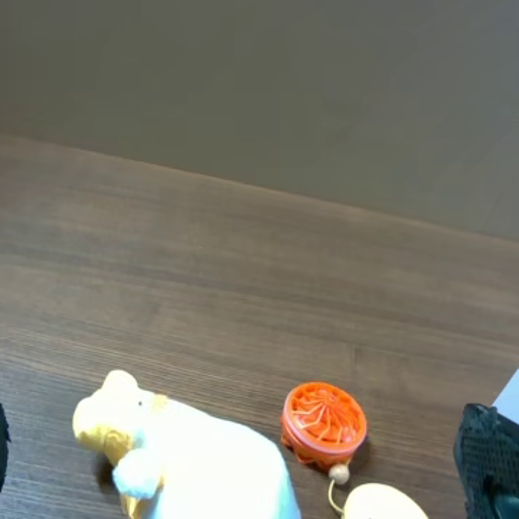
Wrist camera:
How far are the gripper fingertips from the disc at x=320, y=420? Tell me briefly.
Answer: It measures 8.2 inches.
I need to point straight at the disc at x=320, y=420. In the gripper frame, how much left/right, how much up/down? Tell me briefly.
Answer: The gripper should go 2.1 inches right and 5.6 inches down.
